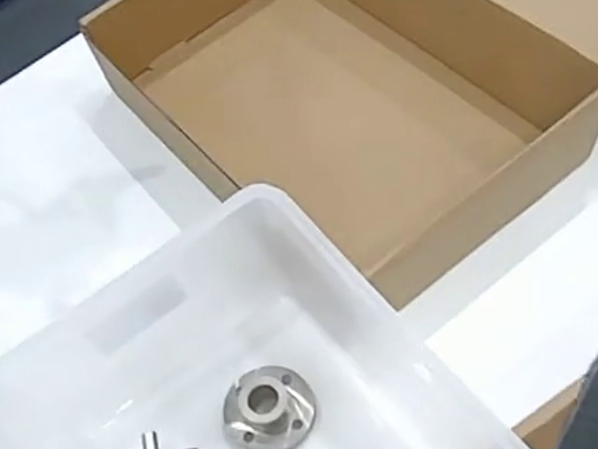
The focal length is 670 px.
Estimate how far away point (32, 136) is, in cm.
53.3
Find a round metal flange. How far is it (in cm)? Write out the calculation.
Position in the image: (272, 411)
Edge pixels: (223, 411), (316, 411)
Apparent span = 316 − 223 = 93 px
Physical span ≈ 5.6 cm
Distance from the camera = focal length × physical span ÷ apparent span = 670 × 5.6 ÷ 93 = 40.3 cm
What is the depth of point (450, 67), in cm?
49.7
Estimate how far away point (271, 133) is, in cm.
49.6
